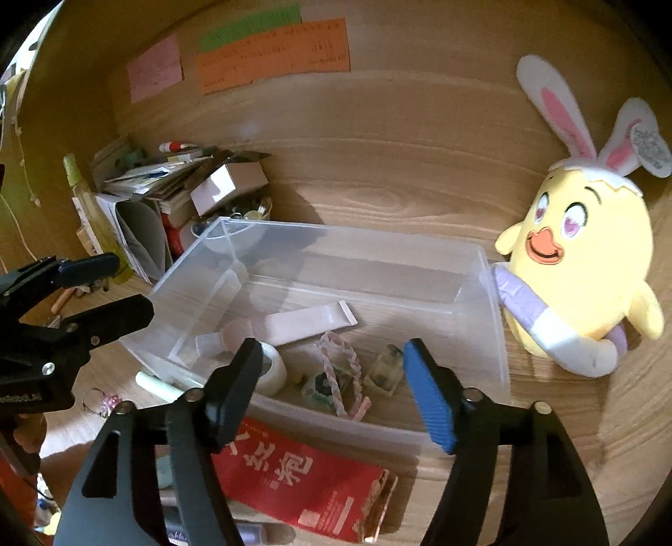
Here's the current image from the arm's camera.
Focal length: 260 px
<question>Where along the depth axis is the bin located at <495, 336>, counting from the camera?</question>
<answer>Approx. 13.3 centimeters</answer>
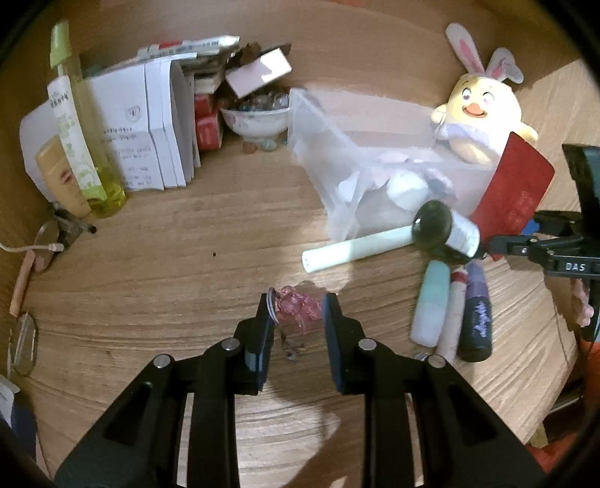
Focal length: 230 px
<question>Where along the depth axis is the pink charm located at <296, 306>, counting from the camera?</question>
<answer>Approx. 11.8 centimeters</answer>
